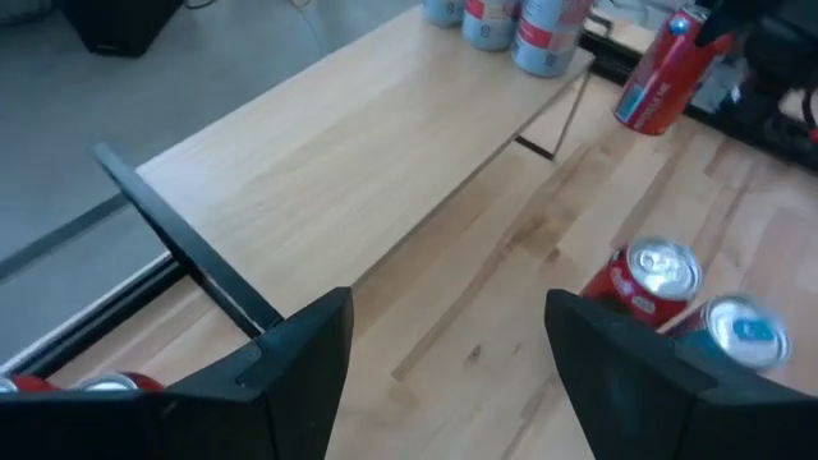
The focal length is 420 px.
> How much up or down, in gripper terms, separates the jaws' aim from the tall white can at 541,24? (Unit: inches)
Up 4.1 inches.
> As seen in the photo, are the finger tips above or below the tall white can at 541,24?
Below.
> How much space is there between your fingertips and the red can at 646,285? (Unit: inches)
9.8 inches.
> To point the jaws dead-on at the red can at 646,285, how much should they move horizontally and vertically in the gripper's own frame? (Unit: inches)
Right 6.2 inches, then down 3.2 inches.
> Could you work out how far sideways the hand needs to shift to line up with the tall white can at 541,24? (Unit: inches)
Right 3.9 inches.
